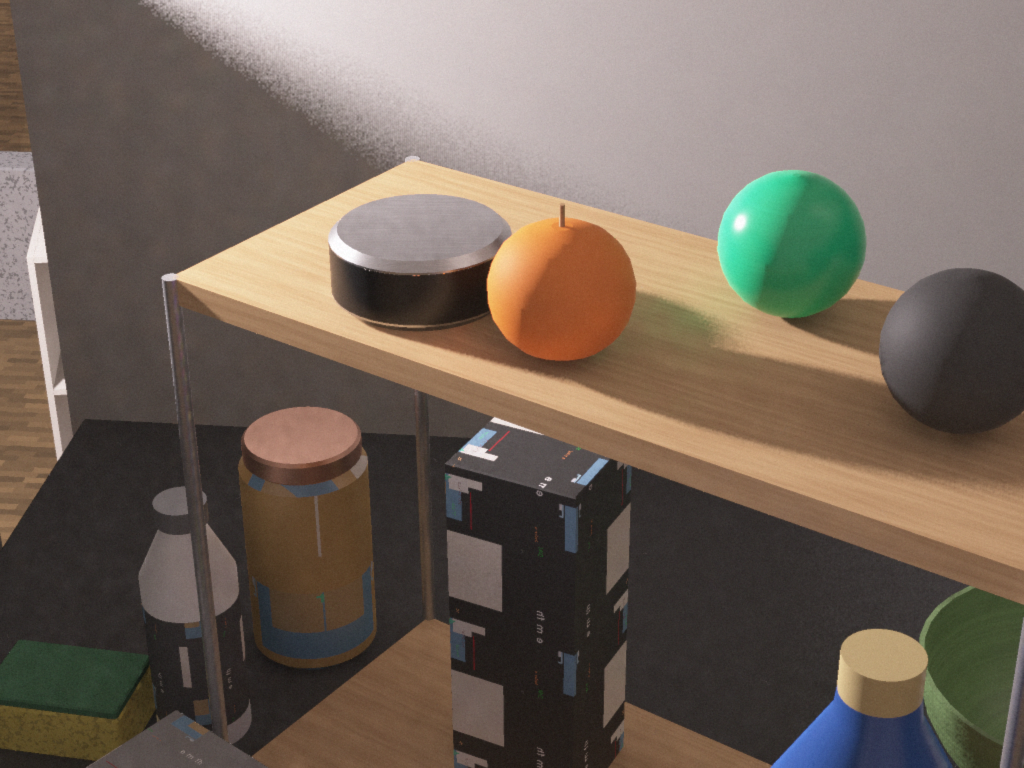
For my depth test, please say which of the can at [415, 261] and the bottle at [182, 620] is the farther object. Looks like the bottle.
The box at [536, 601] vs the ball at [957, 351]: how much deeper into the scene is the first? The gap is 23.7 cm.
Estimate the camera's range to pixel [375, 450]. That's 135.8 cm.
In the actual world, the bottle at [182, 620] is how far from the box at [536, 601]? roughly 21.6 cm
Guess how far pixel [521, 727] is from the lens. It's 97.0 cm away.
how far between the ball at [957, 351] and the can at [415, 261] Best guess: 24.3 cm.
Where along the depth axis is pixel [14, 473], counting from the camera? I'd say 300.9 cm.
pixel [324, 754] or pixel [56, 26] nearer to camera Pretty sure it's pixel [324, 754].
